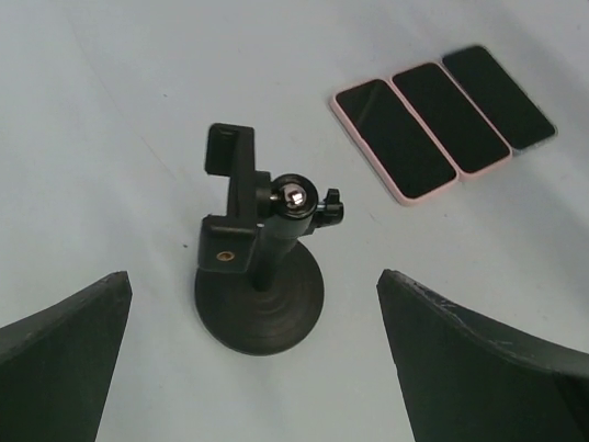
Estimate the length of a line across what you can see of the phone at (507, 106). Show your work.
Real size ~ 14.6 cm
Opposite edges: (461, 51), (538, 143)
Size in pixels = sqrt((538 - 461)**2 + (143 - 51)**2) = 120 px
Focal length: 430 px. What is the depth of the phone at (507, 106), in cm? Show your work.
Distance from the camera = focal length * real size / size in pixels = 430 * 14.6 / 120 = 52.3 cm
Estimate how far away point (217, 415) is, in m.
0.331
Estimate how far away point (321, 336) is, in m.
0.366
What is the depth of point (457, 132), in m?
0.468
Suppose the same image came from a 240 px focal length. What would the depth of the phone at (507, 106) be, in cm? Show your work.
Distance from the camera = focal length * real size / size in pixels = 240 * 14.6 / 120 = 29.2 cm
